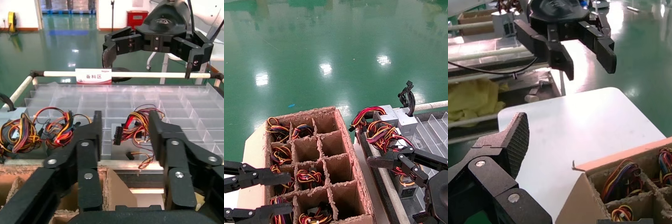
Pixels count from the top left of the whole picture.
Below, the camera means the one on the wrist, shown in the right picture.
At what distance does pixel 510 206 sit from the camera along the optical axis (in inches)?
3.18

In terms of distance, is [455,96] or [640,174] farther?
[455,96]

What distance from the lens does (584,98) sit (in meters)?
1.151

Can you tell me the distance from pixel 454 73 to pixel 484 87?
0.215 metres

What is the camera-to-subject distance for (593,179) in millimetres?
456

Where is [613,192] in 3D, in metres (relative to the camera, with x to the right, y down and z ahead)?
(0.092, 0.139, 0.432)

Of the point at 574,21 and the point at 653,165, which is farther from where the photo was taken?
the point at 653,165

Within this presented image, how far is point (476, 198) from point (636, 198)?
37.0 cm

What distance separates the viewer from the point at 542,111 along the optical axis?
1.101m

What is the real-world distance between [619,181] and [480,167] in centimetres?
36.6

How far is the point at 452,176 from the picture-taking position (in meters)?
0.099

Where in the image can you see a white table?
[576,132]

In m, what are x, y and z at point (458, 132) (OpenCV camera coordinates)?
(-0.532, 0.105, 1.424)

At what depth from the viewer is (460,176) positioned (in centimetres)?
10.3

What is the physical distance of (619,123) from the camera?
97.3cm

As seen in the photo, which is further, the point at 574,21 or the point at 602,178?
the point at 602,178

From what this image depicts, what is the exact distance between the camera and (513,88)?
1696 mm

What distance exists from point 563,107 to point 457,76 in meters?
0.556
